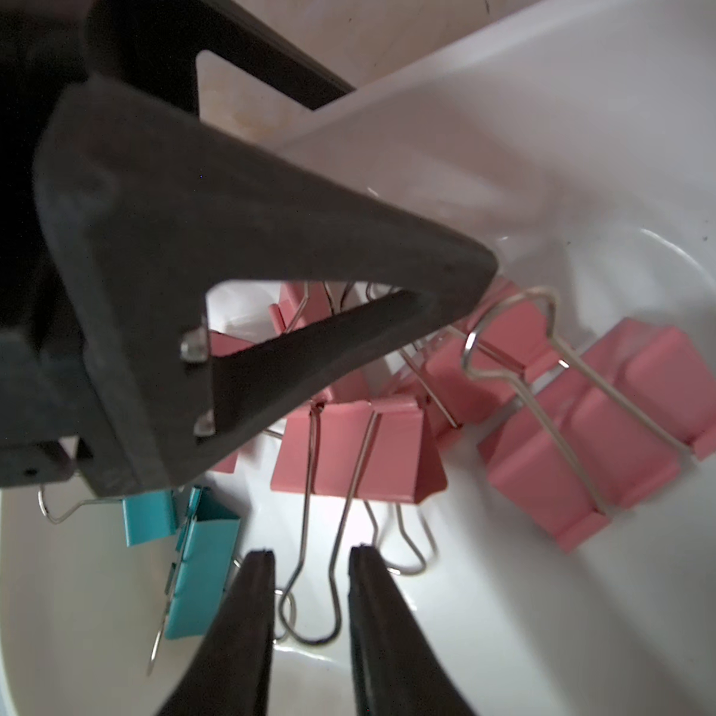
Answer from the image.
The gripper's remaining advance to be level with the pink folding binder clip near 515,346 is 39 mm.
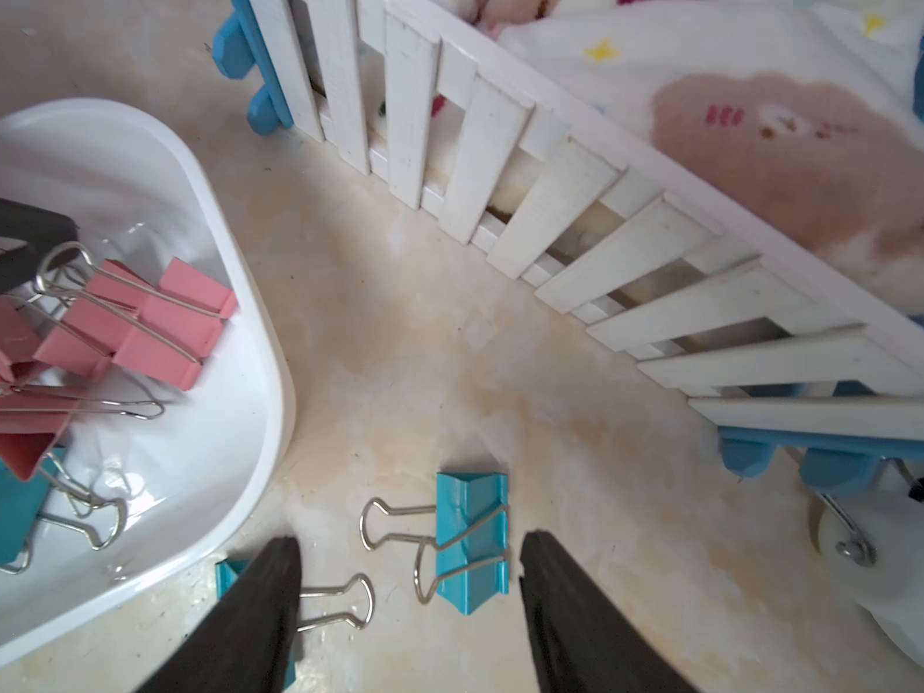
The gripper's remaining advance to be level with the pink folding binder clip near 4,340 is 93 mm.
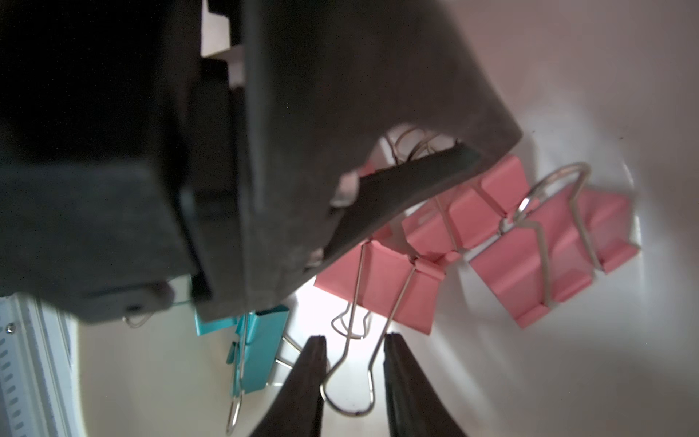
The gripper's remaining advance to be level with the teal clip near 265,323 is 30 mm.
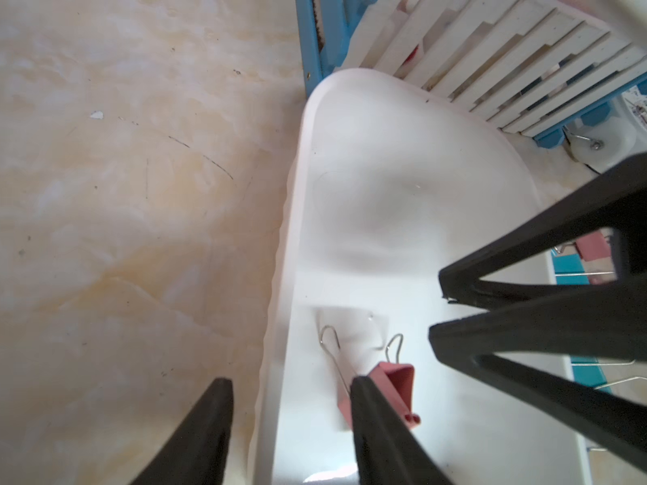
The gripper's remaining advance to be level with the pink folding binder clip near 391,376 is 29 mm.
